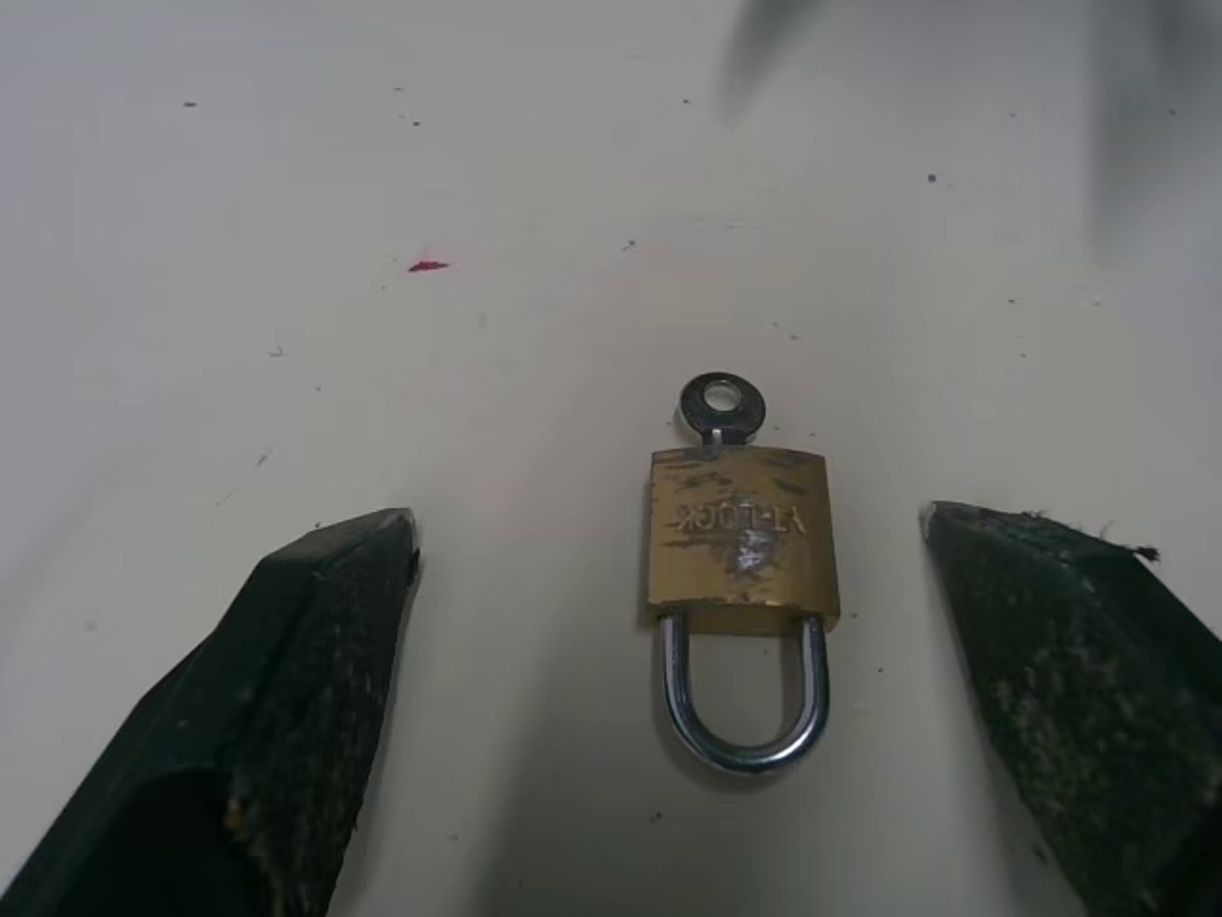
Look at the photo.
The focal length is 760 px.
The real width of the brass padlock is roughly two centimetres.
